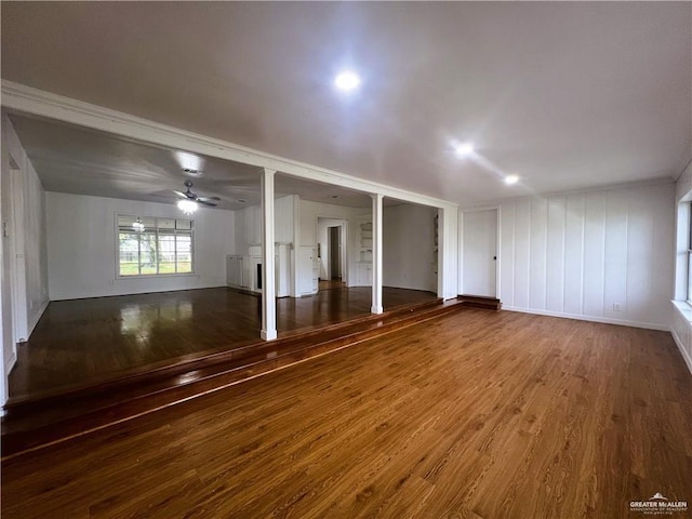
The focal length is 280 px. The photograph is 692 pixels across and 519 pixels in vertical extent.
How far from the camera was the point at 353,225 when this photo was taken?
8461 mm

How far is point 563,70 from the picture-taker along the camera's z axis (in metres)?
1.83

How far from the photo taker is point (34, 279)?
4.38m

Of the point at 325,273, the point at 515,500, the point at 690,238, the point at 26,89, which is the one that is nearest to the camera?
the point at 515,500

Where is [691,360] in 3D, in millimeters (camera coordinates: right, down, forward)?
(3829, 1121, 3121)

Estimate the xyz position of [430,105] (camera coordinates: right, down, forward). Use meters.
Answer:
(0.68, -1.24, 2.26)

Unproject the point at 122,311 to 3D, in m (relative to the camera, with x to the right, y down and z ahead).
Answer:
(-4.13, 0.97, 5.21)

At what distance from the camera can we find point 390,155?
3477mm

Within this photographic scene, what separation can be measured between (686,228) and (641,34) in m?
4.43

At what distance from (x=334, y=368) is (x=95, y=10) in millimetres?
3270

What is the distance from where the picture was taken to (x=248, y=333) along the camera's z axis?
3.80 m

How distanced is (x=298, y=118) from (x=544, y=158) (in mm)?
3110

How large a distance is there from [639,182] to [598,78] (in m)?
4.22

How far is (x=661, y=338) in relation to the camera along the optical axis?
4.20 m

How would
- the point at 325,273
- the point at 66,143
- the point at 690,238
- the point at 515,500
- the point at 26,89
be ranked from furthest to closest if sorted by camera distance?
the point at 325,273
the point at 690,238
the point at 66,143
the point at 26,89
the point at 515,500

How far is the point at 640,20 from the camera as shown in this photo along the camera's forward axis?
1424 mm

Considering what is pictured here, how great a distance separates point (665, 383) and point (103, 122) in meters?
5.75

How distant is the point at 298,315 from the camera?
4.86 metres

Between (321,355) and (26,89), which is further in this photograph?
(321,355)

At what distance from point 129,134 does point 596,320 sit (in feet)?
24.4

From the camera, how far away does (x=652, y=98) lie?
2.15 metres

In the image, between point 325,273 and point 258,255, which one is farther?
point 325,273

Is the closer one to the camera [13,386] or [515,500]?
[515,500]
